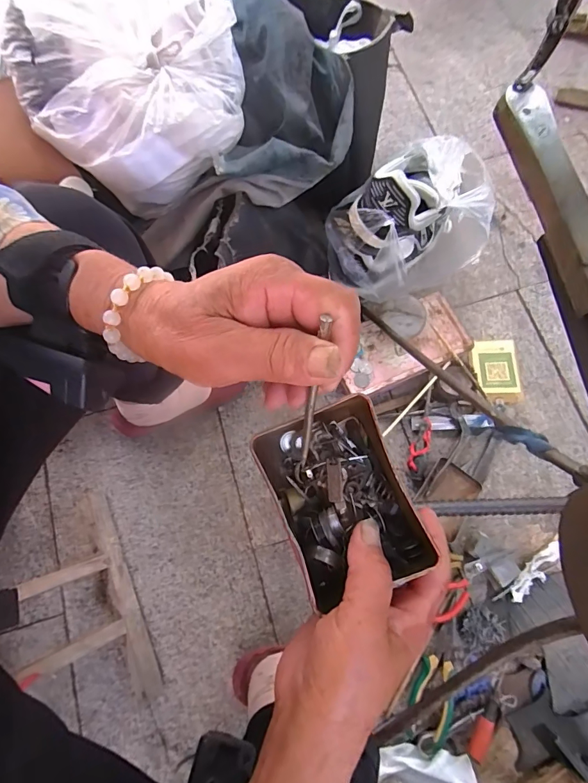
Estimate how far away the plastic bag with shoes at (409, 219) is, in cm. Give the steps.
Edge pixels: (332, 278), (484, 165)
Real size: about 31.0 cm
Apparent size = sqrt((484 - 332)^2 + (278 - 165)^2) = 189 px
Focal length: about 410 px
Depth = focal length * real size / apparent size = 410 * 31.0 / 189 = 67.2 cm
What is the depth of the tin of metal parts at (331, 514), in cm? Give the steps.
Edge pixels: (322, 408), (396, 586)
Real size: about 12.7 cm
Apparent size = sqrt((396 - 322)^2 + (586 - 408)^2) = 193 px
Depth = focal length * real size / apparent size = 410 * 12.7 / 193 = 27.0 cm
